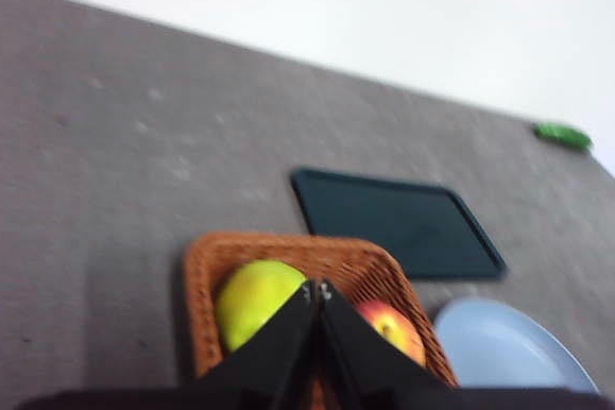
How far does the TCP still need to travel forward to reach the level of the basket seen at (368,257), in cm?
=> 27.8 centimeters
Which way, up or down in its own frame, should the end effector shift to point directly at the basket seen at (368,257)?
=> down
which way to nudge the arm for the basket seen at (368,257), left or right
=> right
